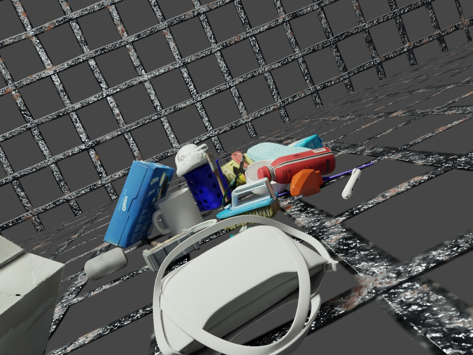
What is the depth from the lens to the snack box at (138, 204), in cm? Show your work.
Opposite edges: (155, 162), (122, 247)
Physical span parallel to the image plane ≈ 22.4 cm
Span in pixels = sqrt((155 - 122)^2 + (247 - 162)^2) = 91 px
Focal length ≈ 450 px
Distance = focal length * physical span / span in pixels = 450 * 22.4 / 91 = 110.8 cm
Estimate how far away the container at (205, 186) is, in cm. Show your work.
Opposite edges: (199, 166), (219, 207)
Physical span parallel to the image plane ≈ 12.4 cm
Span in pixels = sqrt((219 - 199)^2 + (207 - 166)^2) = 46 px
Distance = focal length * physical span / span in pixels = 450 * 12.4 / 46 = 121.3 cm
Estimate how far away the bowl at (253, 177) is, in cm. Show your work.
Opposite edges: (245, 169), (286, 188)
Physical span parallel to the image plane ≈ 10.6 cm
Span in pixels = sqrt((286 - 245)^2 + (188 - 169)^2) = 45 px
Distance = focal length * physical span / span in pixels = 450 * 10.6 / 45 = 106.0 cm
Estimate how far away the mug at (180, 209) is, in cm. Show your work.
Opposite edges: (153, 224), (195, 202)
Physical span parallel to the image plane ≈ 11.5 cm
Span in pixels = sqrt((195 - 153)^2 + (224 - 202)^2) = 47 px
Distance = focal length * physical span / span in pixels = 450 * 11.5 / 47 = 110.1 cm
